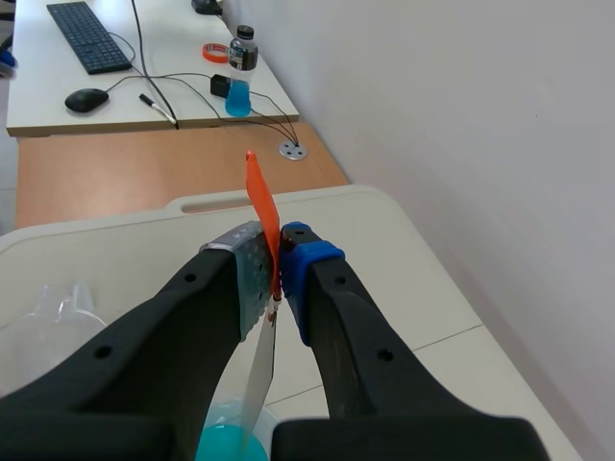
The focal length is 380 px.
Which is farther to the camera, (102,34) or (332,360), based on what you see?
(102,34)

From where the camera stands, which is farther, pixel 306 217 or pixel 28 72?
pixel 28 72

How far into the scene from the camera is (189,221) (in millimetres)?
476

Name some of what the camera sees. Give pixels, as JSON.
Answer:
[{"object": "palette knife", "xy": [258, 371]}, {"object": "orange handle", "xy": [259, 206]}]

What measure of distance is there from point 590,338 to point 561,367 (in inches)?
2.74

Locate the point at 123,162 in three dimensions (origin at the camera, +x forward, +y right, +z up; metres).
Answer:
(0.809, -0.411, 0.143)

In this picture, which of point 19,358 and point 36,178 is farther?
point 36,178

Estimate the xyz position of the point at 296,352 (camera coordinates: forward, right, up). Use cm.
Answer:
(40.0, -1.8, -13.3)

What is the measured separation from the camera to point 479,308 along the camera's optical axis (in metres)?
0.66

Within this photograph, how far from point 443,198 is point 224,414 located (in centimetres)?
53.4

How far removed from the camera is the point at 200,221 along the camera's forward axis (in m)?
0.48

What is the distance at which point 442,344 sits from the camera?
44.5 centimetres

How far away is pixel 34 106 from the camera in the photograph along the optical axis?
2.779 feet

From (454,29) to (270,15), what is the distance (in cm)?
75.6

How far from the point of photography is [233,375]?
0.37 meters

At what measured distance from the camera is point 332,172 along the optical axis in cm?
95.0

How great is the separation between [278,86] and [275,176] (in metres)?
0.40

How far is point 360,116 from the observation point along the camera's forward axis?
33.93 inches
